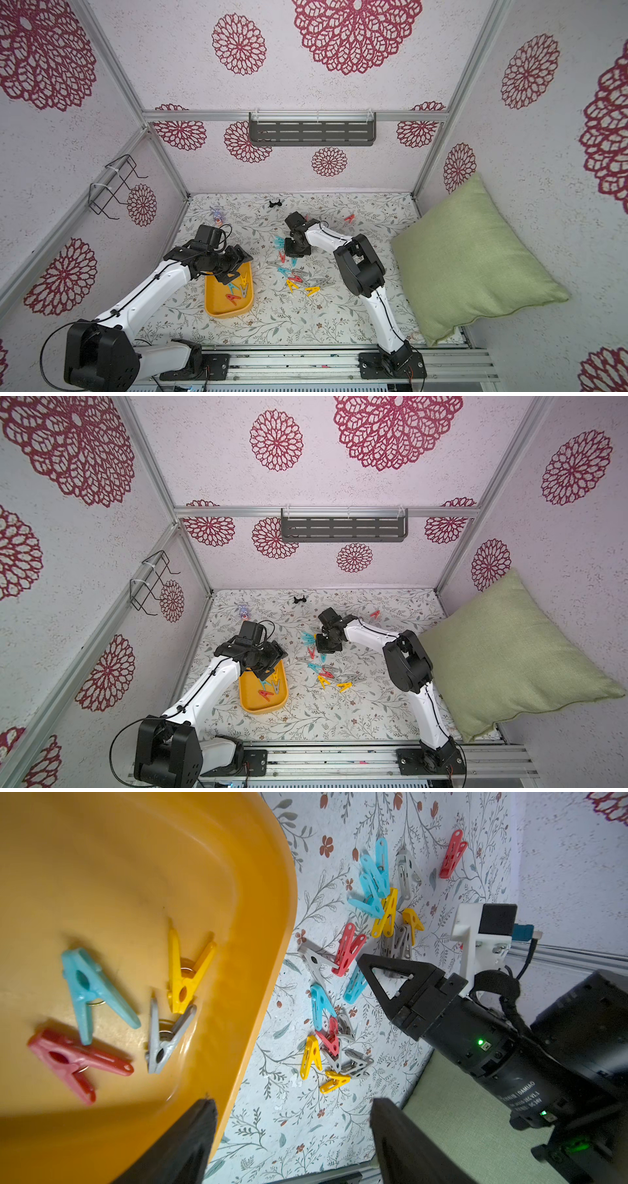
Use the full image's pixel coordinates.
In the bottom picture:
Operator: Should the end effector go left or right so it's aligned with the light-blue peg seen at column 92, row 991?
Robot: Left
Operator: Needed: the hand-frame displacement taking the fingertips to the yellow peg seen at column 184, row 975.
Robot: Left: 82 millimetres, up: 23 millimetres, forward: 83 millimetres
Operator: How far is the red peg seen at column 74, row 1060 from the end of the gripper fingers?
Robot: 142 millimetres
